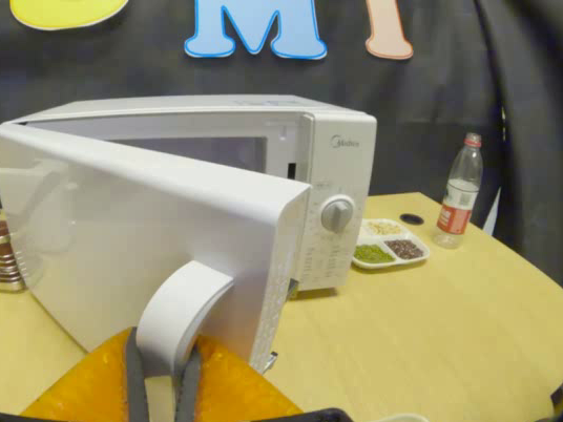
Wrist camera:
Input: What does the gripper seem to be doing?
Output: Opening or closing the microwave door
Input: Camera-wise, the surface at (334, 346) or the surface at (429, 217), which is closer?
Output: surface at (334, 346)
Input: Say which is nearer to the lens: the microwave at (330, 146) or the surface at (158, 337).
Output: surface at (158, 337)
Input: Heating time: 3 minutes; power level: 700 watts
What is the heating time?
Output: The heating time is 3 minutes.
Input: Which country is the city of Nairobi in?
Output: Nairobi is in Kenya.
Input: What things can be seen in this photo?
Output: There is a white microwave, a bottle, a divided dish of small grains or beans, a table, a dark backdrop with colourful cut-out shapes, and an orange gripper.
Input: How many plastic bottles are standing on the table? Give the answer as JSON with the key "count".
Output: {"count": 1}
